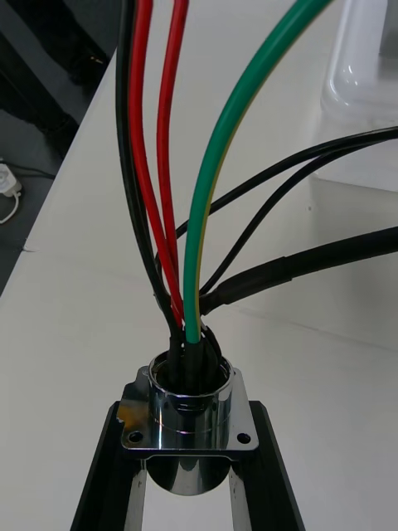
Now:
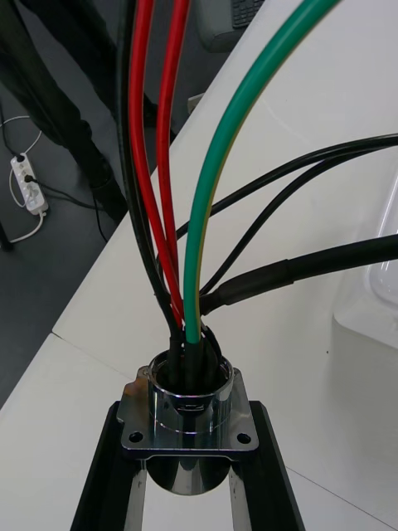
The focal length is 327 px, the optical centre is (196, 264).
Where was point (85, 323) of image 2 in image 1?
[55, 232]
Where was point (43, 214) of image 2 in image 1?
[18, 194]
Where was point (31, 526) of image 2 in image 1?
[33, 427]
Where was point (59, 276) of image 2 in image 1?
hidden
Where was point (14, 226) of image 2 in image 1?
out of view
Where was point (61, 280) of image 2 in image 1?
hidden
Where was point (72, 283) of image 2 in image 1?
hidden
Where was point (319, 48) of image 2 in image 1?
out of view
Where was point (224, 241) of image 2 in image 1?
[186, 127]
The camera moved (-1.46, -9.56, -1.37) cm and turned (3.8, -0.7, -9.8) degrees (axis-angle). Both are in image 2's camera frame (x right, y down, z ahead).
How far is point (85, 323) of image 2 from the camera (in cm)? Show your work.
Same point in image 1: (55, 232)
Lens distortion: small
Without the rotation = (55, 232) rotated by (-3.8, 0.7, 9.8) degrees = (66, 231)
Shift in y = 231 - 323 = -92 px
Pixels from centre = 231 - 264 = -33 px
Depth = (focal length * move down - pixels from centre * move ahead) / shift = (327 * (-9.56) - (-33) * (-1.37)) / (-92) = (-3126.12 - 45.21) / (-92) = -3171.33 / (-92) = 34.5 cm
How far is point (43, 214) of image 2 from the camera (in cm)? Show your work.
Same point in image 1: (18, 194)
Lens distortion: small
Without the rotation = (18, 194) rotated by (-3.8, 0.7, 9.8) degrees = (38, 188)
Shift in y = 188 - 214 = -26 px
Pixels from centre = 188 - 264 = -76 px
Depth = (focal length * move down - pixels from centre * move ahead) / shift = (327 * (-9.56) - (-76) * (-1.37)) / (-26) = (-3126.12 - 104.12) / (-26) = -3230.24 / (-26) = 124.2 cm
